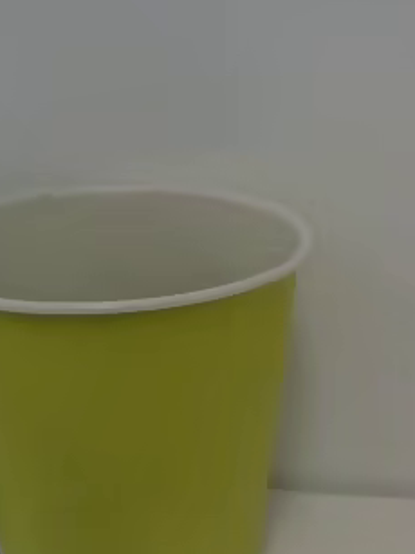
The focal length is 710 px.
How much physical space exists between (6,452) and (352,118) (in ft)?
0.909

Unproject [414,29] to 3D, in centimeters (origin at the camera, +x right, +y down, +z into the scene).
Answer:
(11.8, -13.9, 42.0)

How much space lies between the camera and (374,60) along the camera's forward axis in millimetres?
428

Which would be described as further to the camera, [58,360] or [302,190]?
[302,190]

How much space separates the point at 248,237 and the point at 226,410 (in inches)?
5.18

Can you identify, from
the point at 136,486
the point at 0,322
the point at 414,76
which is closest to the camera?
the point at 0,322

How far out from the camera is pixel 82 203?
1.519 ft

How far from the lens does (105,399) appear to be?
0.307 metres

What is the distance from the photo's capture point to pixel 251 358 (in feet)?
1.077

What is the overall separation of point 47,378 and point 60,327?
0.029 m

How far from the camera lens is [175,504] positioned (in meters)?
0.344

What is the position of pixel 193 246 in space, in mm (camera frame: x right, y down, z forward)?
(-8, -18, 458)

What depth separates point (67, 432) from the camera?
1.042 ft

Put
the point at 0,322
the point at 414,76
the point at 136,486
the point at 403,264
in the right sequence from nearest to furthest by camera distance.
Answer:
the point at 0,322
the point at 136,486
the point at 414,76
the point at 403,264

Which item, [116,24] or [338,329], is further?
[338,329]

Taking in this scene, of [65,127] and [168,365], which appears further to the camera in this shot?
[65,127]

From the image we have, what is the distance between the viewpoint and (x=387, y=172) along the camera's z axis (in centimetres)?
44.8

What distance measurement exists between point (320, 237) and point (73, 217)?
0.159 metres

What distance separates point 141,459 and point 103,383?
0.047 meters

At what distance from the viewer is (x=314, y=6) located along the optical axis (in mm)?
423

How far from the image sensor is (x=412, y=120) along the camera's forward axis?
1.430 feet

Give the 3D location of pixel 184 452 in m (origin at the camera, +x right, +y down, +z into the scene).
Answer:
(-0.011, 0.084, 0.332)

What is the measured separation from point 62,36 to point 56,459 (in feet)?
0.847
